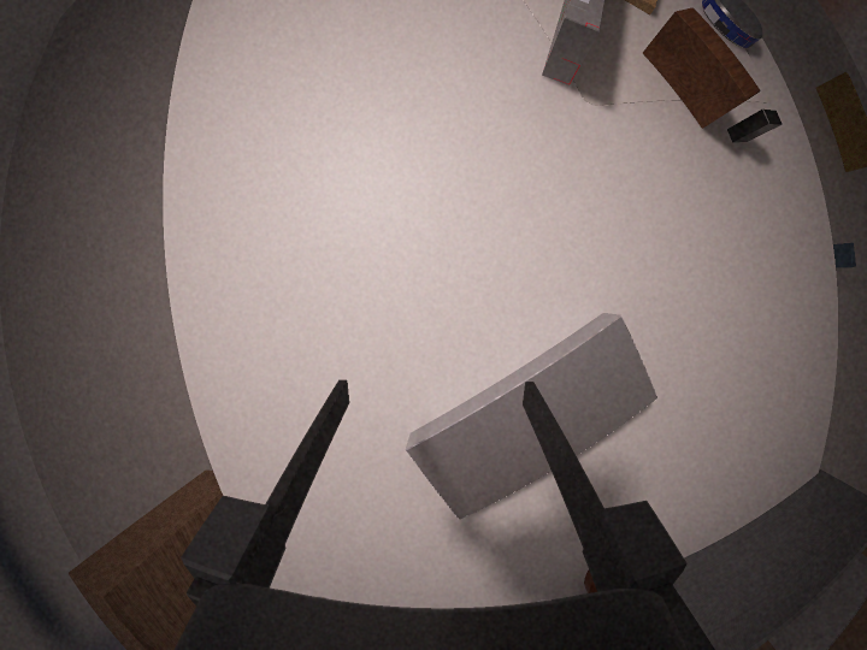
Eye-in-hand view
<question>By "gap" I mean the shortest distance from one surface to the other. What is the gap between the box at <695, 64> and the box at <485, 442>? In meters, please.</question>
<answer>0.217</answer>
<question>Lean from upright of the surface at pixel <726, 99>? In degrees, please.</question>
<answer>0</answer>
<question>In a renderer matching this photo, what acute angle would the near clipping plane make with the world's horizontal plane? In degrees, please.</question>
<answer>6</answer>
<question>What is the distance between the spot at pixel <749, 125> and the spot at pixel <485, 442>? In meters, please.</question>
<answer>0.373</answer>
